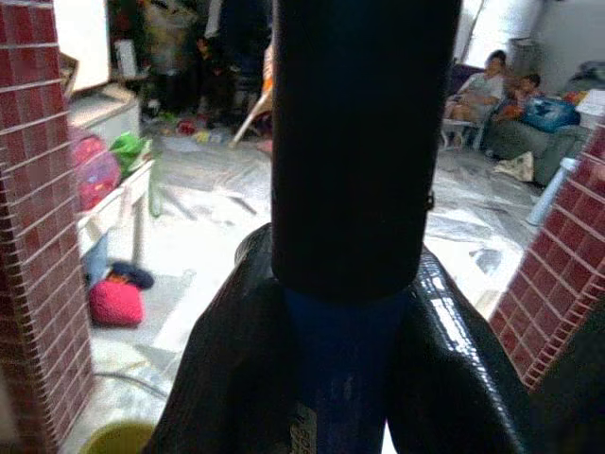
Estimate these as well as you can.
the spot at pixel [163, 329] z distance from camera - 105.9 centimeters
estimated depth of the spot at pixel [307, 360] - 6.1 centimeters
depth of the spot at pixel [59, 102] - 57.3 centimeters
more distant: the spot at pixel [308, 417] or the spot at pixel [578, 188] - the spot at pixel [578, 188]
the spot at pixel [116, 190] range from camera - 94.0 centimeters
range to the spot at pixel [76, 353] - 78.8 centimeters
